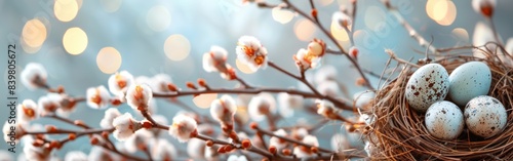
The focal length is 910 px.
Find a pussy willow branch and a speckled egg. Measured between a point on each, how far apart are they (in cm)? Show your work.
Pussy willow branch: at (253, 92), depth ≈ 62.7 cm
Speckled egg: at (427, 86), depth ≈ 54.7 cm
Offset across the image ≈ 10.5 cm
Depth offset = 62.7 - 54.7 = 8.0 cm
Total distance = sqrt(offset across the image^2 + depth offset^2) = sqrt(10.5^2 + 8.0^2) = 13.2 cm
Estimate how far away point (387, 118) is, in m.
0.561
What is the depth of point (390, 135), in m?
0.553
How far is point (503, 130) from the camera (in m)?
0.540
